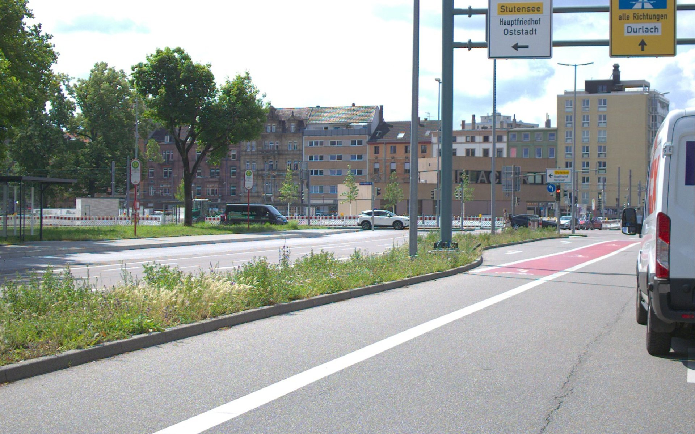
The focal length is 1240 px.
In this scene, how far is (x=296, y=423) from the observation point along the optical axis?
8.35m

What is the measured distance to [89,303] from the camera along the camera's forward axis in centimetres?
1304

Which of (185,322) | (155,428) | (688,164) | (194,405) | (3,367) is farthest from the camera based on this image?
(185,322)

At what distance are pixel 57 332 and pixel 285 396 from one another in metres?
3.22

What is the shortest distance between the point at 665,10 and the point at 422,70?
8.00 metres

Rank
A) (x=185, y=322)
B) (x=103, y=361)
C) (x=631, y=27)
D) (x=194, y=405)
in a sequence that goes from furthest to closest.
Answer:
1. (x=631, y=27)
2. (x=185, y=322)
3. (x=103, y=361)
4. (x=194, y=405)

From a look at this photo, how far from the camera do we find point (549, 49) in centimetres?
3370

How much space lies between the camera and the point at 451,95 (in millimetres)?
34266

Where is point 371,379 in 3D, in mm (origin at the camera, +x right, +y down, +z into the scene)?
(219, 1390, 10381)

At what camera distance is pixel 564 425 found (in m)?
8.57

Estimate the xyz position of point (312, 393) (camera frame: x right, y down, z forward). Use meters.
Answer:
(-0.25, 1.38, 9.53)

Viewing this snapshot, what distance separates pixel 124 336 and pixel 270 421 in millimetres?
3756

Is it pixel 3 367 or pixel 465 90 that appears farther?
pixel 465 90

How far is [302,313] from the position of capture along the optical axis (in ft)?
51.9

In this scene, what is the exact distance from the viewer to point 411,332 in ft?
46.7

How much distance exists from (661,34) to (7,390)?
27.1 metres

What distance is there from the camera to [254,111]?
7587cm

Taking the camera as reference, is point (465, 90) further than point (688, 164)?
Yes

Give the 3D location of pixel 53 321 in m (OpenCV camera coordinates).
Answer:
(-2.79, 1.03, 11.86)

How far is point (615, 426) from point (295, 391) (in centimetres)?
245

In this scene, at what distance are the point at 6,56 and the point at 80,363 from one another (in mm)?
37204

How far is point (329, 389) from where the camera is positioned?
9.77 m
